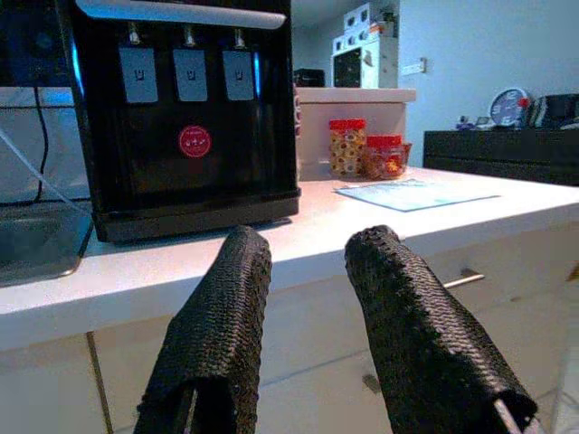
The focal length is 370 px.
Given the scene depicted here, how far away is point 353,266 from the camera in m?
0.10

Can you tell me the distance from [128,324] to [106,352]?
3.2 centimetres

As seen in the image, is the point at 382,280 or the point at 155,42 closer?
the point at 382,280

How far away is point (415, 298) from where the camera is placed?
6.9cm

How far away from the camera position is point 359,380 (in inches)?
18.60

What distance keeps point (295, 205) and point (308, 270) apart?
0.499 feet

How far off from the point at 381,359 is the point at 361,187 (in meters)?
0.68

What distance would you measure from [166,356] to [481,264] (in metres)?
0.54

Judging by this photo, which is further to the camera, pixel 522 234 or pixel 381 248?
pixel 522 234

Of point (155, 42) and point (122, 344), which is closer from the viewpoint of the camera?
point (122, 344)

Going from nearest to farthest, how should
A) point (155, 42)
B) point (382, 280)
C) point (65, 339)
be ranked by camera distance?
1. point (382, 280)
2. point (65, 339)
3. point (155, 42)

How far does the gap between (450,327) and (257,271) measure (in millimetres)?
43

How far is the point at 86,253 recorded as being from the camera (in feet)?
1.42

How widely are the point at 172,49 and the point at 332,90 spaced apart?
0.50m

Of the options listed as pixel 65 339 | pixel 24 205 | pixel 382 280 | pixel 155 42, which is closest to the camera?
pixel 382 280

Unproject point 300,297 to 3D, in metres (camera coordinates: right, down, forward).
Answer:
(0.012, 0.094, 0.404)

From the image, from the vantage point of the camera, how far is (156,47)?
0.46 meters

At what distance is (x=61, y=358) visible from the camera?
31.8 cm

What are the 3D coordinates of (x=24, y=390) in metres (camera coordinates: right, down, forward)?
(-0.227, 0.152, 0.313)

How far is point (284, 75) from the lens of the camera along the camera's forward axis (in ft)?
1.60

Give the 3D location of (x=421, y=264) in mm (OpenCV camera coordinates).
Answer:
(29, 11, 80)

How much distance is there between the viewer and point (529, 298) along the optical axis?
586mm

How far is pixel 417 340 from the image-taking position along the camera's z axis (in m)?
0.06
